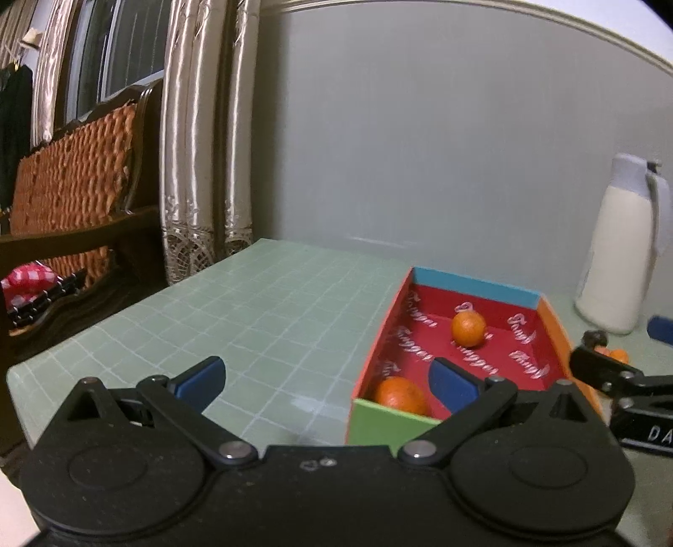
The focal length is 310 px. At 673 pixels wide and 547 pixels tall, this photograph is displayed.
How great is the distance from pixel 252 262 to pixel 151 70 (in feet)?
3.803

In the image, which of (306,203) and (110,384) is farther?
(306,203)

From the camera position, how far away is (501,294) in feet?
1.071

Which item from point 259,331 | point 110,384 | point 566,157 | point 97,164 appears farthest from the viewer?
point 97,164

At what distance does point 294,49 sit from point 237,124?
215 millimetres

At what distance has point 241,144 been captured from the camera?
0.552 metres

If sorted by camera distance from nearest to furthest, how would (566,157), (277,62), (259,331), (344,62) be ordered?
(259,331), (566,157), (344,62), (277,62)

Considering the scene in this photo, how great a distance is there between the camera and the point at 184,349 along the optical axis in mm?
279

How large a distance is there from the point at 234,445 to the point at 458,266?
56.2cm

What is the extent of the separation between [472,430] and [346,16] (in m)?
0.696

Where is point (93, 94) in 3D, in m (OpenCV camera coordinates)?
(-1.213, -0.974, 1.026)

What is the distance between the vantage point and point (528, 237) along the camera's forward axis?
482mm

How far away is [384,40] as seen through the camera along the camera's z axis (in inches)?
17.90

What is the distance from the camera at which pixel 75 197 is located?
2.212 ft

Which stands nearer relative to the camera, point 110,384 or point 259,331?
point 110,384

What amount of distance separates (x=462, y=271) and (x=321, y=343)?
14.44 inches

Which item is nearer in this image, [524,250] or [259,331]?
[259,331]

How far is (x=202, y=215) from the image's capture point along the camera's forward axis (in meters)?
0.560

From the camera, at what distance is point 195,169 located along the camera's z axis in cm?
52.7

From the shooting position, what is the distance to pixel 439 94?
46.0cm

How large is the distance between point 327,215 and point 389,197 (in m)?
0.133

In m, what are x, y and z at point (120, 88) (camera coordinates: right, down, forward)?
(-0.909, -0.851, 0.924)

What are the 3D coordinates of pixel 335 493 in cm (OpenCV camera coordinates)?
(0.1, 3.8, 4.8)
